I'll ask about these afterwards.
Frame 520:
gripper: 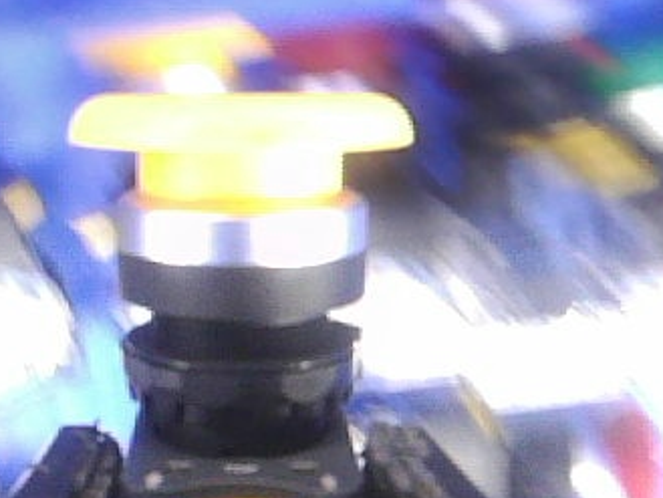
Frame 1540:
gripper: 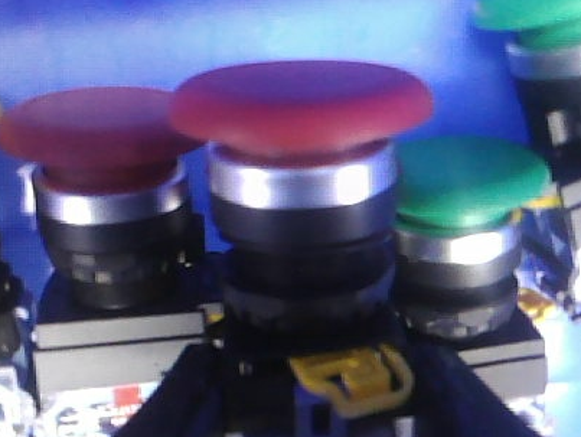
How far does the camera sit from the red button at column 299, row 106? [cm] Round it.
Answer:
Approximately 9 cm.
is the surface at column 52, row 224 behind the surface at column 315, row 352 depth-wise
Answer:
yes
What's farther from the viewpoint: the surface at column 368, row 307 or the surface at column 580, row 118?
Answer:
Looks like the surface at column 580, row 118.
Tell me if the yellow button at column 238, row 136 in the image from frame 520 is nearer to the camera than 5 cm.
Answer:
no
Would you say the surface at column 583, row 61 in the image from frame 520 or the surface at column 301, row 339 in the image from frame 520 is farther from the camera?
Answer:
The surface at column 583, row 61 in the image from frame 520 is deeper.
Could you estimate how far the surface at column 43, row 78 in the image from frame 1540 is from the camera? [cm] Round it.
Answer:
It's roughly 15 cm from the lens.
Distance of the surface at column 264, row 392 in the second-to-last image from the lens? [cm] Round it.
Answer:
About 10 cm.
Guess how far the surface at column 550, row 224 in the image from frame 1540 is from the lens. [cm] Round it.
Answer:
Maybe 14 cm.
